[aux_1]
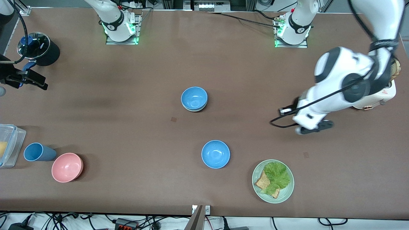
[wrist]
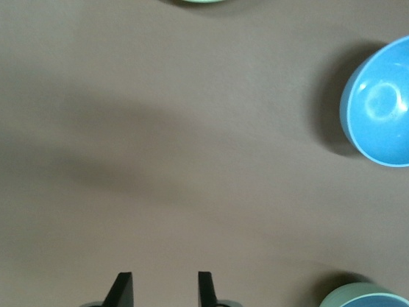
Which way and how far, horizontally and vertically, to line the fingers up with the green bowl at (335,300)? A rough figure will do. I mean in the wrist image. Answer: Right: 22 cm and down: 12 cm.
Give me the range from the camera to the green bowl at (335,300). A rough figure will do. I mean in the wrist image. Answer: About 39 cm.
